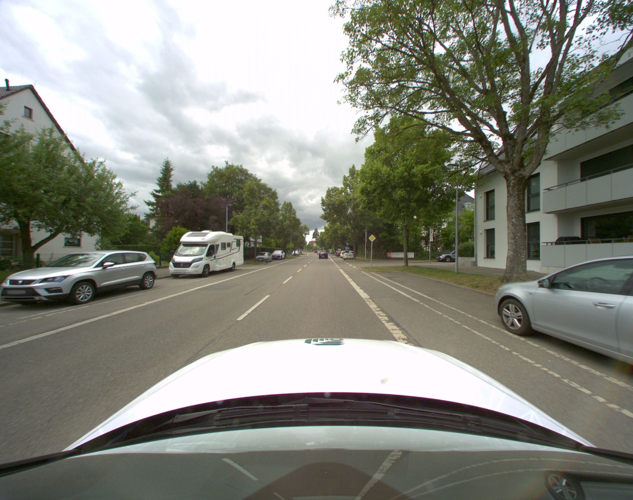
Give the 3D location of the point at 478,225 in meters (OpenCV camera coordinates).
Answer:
(12.57, -1.80, 18.91)

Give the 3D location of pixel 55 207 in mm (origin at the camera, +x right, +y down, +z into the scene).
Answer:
(-12543, -1919, 11206)

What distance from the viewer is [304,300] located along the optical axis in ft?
24.0

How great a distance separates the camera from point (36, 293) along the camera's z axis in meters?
6.46

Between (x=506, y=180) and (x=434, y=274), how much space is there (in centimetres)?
590

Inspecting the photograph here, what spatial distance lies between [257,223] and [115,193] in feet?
42.3

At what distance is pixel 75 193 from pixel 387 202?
60.4 feet

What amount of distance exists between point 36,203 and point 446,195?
71.7ft

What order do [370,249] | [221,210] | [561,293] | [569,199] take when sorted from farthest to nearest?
[370,249]
[221,210]
[569,199]
[561,293]

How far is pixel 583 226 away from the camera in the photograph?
12.1 metres

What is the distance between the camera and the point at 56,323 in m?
5.22

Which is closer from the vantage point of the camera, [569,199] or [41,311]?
[41,311]

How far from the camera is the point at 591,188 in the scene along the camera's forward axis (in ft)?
34.0

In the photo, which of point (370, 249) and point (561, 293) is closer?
point (561, 293)

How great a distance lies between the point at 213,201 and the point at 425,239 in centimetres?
2934

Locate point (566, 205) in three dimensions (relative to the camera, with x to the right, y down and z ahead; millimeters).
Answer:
(11877, -2061, 11435)

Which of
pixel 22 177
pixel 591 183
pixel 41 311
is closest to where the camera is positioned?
pixel 41 311

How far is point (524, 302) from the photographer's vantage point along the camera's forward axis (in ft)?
13.1

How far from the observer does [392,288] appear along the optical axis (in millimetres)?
9176

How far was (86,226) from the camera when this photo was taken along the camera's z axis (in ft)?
44.2

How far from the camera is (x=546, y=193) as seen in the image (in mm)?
12484

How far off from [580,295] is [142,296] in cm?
1090

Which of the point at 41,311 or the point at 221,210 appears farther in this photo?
the point at 221,210
